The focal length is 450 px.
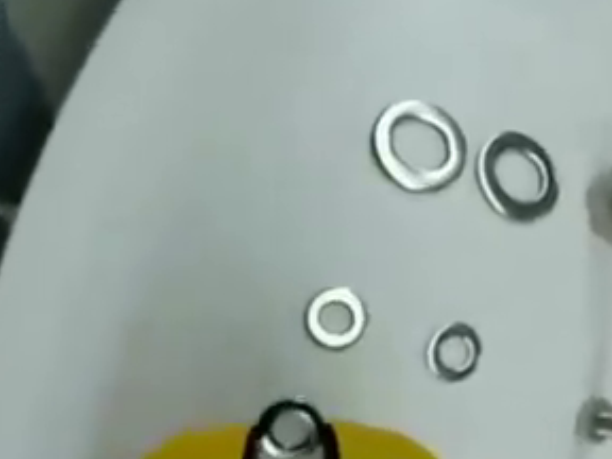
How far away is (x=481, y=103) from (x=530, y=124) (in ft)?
0.07

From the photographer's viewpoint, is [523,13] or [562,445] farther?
[523,13]

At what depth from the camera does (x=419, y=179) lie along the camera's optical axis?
15.2cm

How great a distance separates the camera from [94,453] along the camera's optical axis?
12.1cm

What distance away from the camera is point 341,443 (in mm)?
93

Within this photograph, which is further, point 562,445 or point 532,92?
point 532,92

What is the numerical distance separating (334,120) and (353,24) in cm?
4.7

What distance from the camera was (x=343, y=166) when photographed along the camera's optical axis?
15.2 centimetres

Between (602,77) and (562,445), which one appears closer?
(562,445)

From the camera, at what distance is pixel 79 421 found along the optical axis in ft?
0.41

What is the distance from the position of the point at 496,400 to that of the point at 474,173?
0.08 metres

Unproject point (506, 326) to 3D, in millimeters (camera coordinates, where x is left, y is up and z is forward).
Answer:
(-68, -33, 140)

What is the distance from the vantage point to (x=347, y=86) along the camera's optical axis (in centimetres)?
16.1

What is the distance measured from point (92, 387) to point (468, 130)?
16.0 cm

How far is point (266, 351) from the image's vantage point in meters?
0.13

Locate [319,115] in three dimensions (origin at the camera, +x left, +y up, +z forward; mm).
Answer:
(-5, 40, 157)

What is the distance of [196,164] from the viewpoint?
0.15 meters

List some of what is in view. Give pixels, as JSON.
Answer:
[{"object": "small silver ring washer", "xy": [292, 434]}]
